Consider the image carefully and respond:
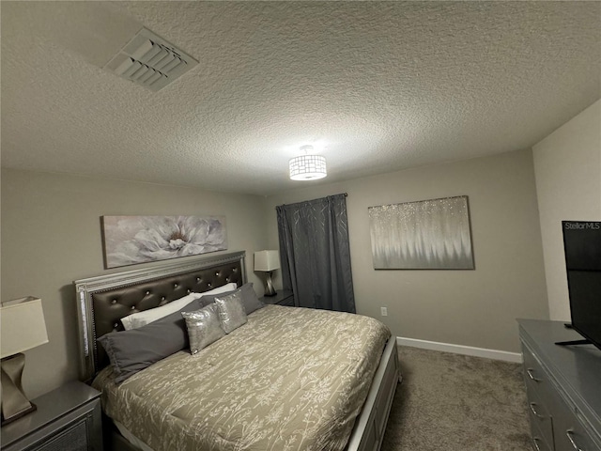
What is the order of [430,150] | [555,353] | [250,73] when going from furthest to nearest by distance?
1. [430,150]
2. [555,353]
3. [250,73]

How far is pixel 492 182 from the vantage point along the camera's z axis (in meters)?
2.57

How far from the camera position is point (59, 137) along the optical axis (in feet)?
4.45

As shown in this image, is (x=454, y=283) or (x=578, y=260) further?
(x=454, y=283)

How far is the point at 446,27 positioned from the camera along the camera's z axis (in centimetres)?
81

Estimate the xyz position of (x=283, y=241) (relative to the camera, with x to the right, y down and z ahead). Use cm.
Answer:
(-29, 26, 389)

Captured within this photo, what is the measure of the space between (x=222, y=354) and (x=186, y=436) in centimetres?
70

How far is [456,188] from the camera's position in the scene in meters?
2.73

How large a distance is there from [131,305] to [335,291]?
242 centimetres

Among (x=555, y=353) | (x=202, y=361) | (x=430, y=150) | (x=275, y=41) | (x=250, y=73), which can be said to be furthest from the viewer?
(x=430, y=150)

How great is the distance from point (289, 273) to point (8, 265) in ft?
9.60

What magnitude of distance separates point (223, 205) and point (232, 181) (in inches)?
24.5

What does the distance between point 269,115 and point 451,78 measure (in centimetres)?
90

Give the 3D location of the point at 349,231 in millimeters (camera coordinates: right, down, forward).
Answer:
(708, 88, 3391)

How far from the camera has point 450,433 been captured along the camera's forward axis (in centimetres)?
177

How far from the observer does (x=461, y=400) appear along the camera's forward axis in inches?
81.1

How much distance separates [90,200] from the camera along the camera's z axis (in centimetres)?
210

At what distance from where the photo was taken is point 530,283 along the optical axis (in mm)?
2461

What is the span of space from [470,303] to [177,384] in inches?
118

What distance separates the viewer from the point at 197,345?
201 cm

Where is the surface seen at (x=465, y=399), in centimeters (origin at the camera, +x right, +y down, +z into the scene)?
(144, 153, 207)

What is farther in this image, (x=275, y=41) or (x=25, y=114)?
(x=25, y=114)
